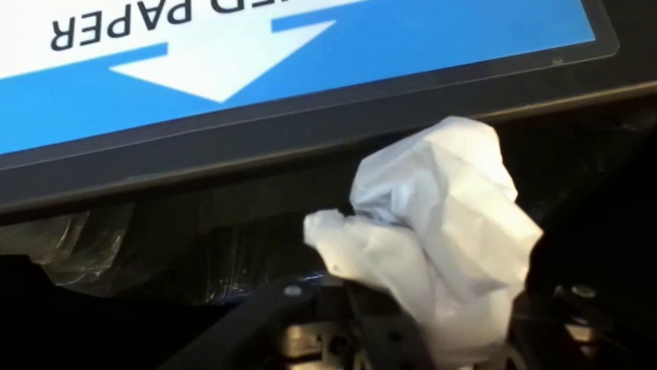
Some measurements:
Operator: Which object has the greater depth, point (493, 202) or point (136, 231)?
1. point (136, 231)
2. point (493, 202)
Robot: 1
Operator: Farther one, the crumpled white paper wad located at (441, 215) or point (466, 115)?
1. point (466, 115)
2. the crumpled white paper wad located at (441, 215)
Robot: 1
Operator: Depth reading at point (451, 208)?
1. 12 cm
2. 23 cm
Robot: 1
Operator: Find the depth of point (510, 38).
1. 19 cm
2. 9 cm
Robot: 1
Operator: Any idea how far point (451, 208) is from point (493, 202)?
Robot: 1 cm
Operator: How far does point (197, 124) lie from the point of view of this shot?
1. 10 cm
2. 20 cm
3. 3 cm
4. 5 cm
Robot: 2
